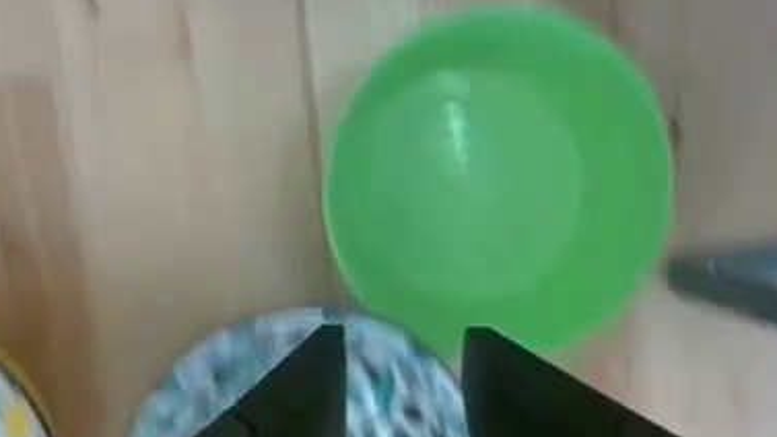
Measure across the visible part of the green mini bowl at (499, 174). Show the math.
Real size ≈ 11.8 cm
Edges: (326, 184), (670, 184)
Size in the image = 670 − 326 = 344 px
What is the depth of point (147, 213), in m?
0.252
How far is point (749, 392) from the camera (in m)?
0.290
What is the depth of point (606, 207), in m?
0.249
